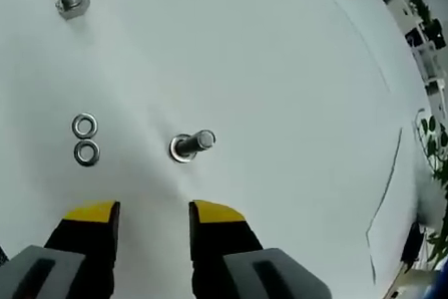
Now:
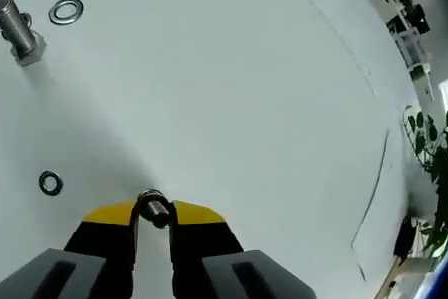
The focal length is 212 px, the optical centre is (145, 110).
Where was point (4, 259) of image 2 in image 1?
[16, 212]
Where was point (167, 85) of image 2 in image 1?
[203, 46]
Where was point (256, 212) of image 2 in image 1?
[282, 177]
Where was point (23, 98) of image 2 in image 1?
[63, 47]
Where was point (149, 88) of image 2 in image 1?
[187, 47]
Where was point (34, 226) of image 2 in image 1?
[57, 172]
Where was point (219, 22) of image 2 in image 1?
[249, 2]
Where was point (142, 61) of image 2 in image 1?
[181, 24]
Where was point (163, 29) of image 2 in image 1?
[200, 0]
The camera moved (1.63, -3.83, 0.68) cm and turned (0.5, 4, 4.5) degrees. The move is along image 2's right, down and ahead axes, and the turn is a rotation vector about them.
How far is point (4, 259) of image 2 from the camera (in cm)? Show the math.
Match in image 1: (16, 212)
Lens distortion: too large to triangulate
Depth ≈ 11.8 cm
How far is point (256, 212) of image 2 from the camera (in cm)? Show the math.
Match in image 1: (282, 177)
Lens distortion: too large to triangulate
Depth ≈ 15.1 cm
